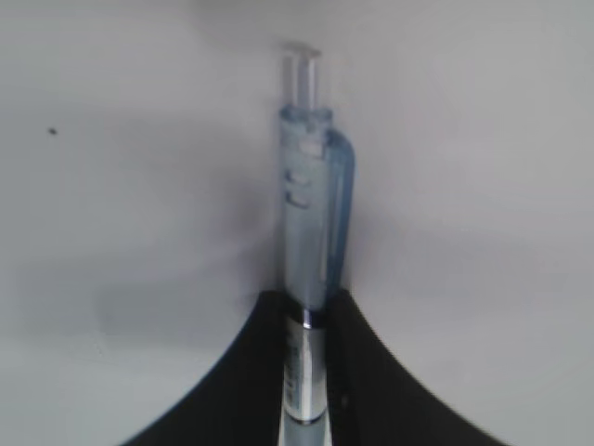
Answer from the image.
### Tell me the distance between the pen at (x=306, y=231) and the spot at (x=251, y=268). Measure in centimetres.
1.8 cm

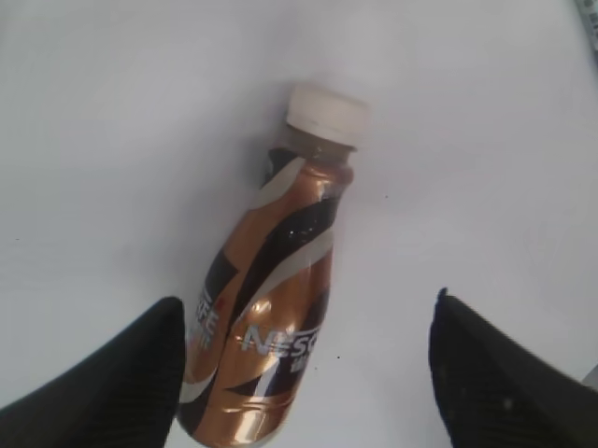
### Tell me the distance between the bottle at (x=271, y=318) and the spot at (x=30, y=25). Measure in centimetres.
16.0 cm

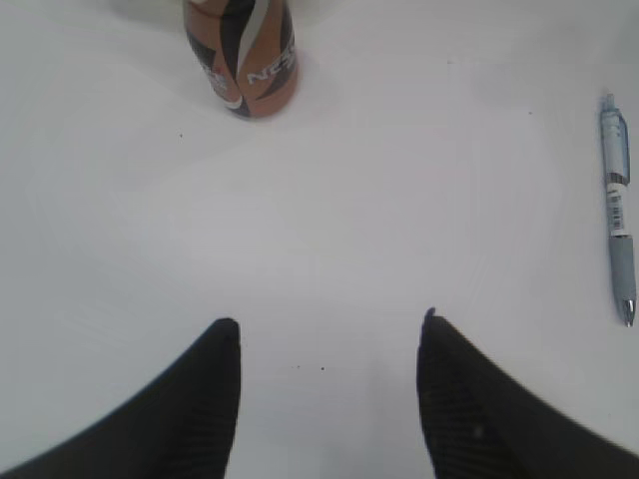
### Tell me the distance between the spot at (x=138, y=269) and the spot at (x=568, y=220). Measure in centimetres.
28.0 cm

